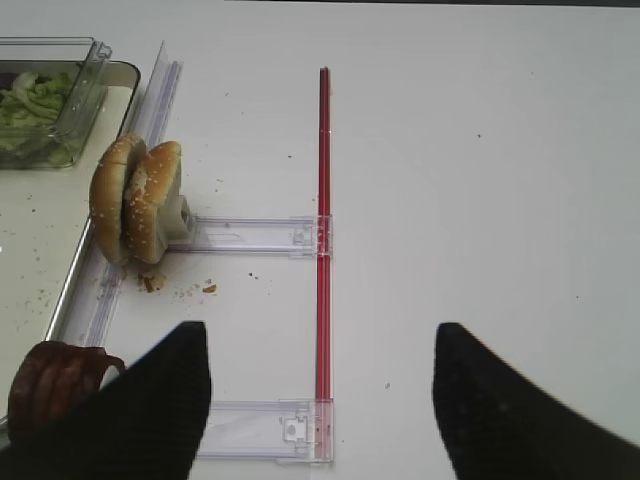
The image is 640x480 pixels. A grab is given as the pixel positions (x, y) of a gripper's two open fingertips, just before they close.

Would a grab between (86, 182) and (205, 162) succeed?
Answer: Yes

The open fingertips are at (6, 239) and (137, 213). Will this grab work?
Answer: No

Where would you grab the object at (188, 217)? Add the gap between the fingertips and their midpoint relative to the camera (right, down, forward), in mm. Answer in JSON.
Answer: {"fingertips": [[87, 186], [197, 198]], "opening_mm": 79, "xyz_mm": [-128, -23, 347]}

